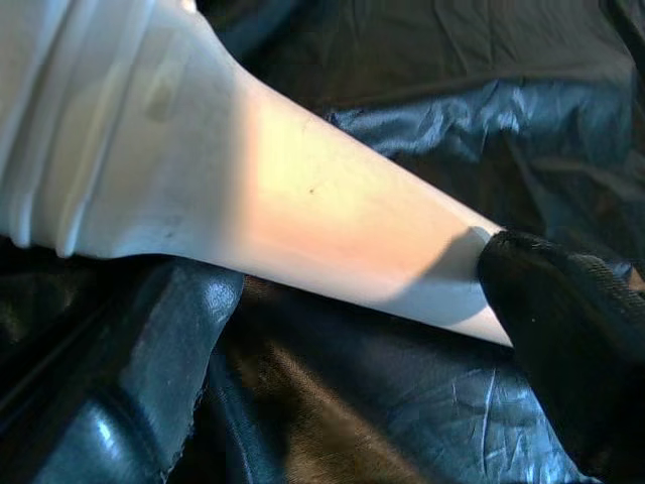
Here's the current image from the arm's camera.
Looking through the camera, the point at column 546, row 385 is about 72 mm away.
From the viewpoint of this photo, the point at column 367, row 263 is 85 mm away.
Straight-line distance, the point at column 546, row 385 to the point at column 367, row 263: 39 mm.
